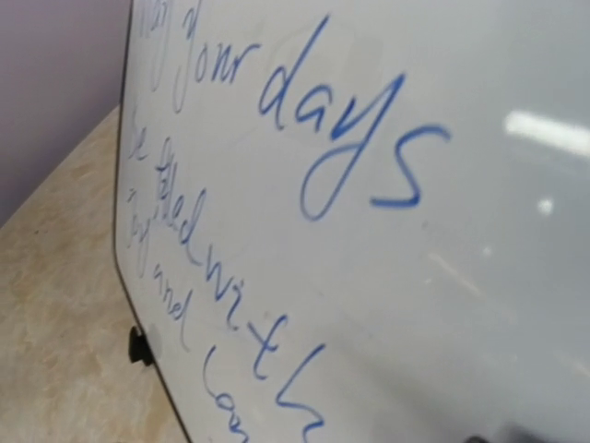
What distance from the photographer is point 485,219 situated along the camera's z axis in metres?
0.10

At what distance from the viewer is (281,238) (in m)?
0.17

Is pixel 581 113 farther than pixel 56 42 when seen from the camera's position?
No

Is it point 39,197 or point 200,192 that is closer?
point 200,192

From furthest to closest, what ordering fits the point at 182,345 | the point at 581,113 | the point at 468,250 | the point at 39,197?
the point at 39,197 > the point at 182,345 > the point at 468,250 > the point at 581,113

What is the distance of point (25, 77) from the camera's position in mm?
699

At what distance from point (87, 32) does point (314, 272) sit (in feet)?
2.50

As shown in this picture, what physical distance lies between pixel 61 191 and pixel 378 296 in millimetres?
675

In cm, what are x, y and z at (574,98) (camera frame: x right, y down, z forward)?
(5.2, -2.3, 7.7)

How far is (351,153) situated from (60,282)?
0.50 metres

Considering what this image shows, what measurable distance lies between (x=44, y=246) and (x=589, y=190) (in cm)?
65.9

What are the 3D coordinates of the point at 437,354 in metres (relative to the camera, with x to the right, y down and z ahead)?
(0.036, 0.032, 0.109)

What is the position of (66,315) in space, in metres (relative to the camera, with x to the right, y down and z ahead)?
(-0.248, 0.103, 0.487)

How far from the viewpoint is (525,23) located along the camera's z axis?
8.4 cm

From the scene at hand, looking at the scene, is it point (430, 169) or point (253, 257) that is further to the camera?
point (253, 257)

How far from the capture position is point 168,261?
29.3cm

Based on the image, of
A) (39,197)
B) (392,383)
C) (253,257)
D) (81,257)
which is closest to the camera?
(392,383)

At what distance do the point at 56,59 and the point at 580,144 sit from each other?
0.83 meters

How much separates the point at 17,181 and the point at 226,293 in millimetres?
703

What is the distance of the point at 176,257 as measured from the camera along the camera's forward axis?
278 millimetres

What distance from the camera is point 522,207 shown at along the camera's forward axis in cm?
8.8

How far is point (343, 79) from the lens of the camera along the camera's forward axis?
0.438 ft

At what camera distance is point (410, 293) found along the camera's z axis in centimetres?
11.6
